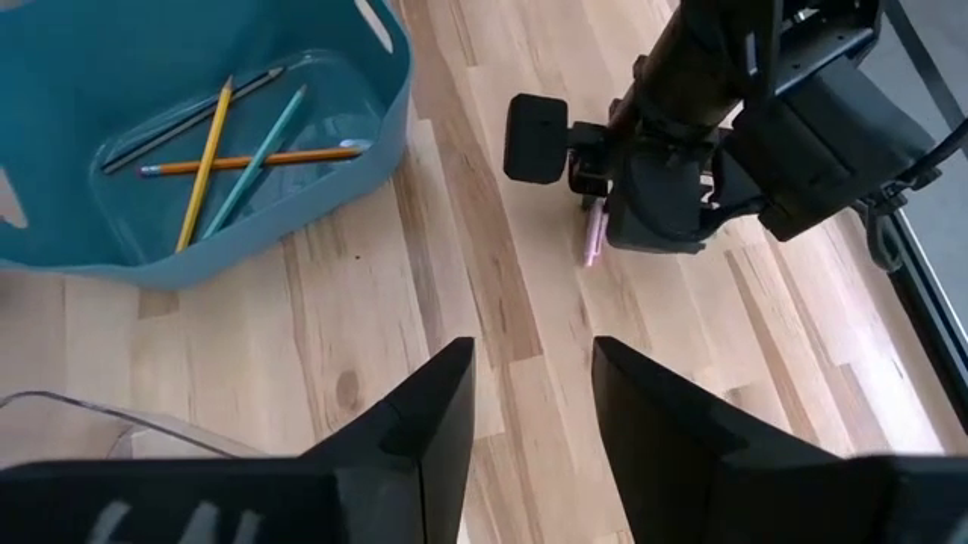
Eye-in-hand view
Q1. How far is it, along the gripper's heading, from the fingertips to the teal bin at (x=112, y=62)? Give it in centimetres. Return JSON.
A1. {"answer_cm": 30.1}

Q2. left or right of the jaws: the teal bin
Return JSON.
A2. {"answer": "left"}

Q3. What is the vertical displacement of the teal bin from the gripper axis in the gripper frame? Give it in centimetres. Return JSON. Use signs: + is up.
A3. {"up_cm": 7.5}

